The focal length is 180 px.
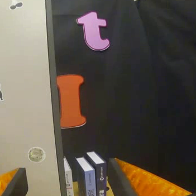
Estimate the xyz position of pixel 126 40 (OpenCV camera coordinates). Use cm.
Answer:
(19.4, -41.7, 110.1)

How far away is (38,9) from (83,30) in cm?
62.5

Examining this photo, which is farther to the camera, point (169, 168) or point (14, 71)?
point (169, 168)

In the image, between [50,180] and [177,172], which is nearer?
[50,180]

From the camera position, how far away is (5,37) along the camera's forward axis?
38.7cm

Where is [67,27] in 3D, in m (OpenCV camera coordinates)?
(-0.166, -0.478, 0.981)

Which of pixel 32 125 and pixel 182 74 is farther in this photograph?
pixel 182 74

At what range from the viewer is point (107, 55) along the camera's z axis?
1054 millimetres

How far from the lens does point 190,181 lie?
2.986ft

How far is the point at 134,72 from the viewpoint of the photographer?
1102 mm

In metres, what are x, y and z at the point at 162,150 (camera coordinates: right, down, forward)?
(0.448, 0.394, 1.104)

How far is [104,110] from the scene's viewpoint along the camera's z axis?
102.6 cm

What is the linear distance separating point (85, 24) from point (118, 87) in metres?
0.480

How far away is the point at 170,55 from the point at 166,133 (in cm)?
55.2

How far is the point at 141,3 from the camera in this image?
1.186m

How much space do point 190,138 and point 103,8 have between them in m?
1.089

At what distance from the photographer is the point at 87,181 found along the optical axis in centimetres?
60.3

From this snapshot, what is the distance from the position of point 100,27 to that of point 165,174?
1177 millimetres

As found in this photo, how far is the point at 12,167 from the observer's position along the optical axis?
38.3 cm

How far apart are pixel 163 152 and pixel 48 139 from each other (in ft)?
3.073

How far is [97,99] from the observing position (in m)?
1.014
